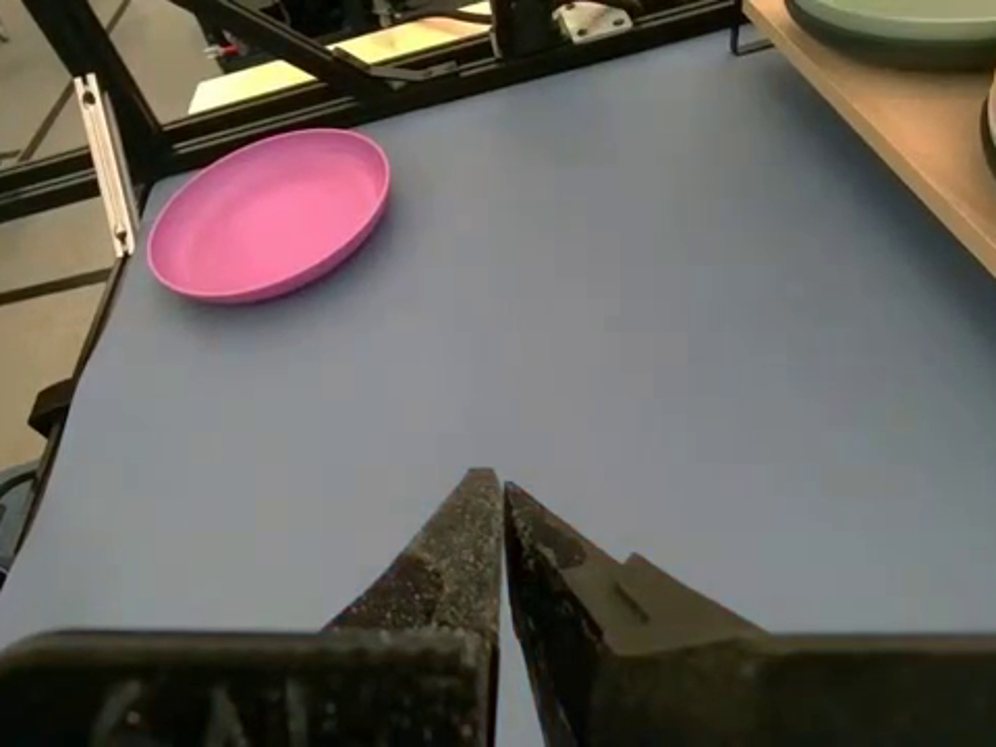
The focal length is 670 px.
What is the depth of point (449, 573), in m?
0.069
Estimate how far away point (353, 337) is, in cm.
42.6
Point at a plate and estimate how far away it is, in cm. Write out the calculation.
Location: (270, 216)
Edges: (156, 274), (386, 159)
Apparent span = sqrt((386 - 156)**2 + (274 - 159)**2) = 257 px
Real span ~ 19.1 cm
Distance = focal length * real span / apparent span = 670 * 19.1 / 257 = 49.8 cm
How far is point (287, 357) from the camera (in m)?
0.429
